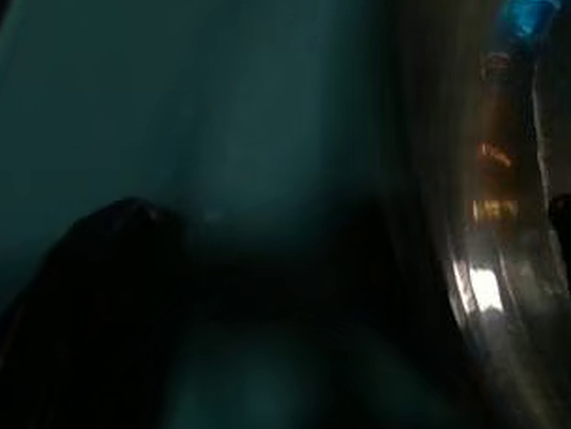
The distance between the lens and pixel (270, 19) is 10.8 centimetres.
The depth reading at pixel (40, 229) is 9.3 centimetres.
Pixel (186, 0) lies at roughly 10.4 centimetres from the camera.
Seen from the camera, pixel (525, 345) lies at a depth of 10.0 centimetres.
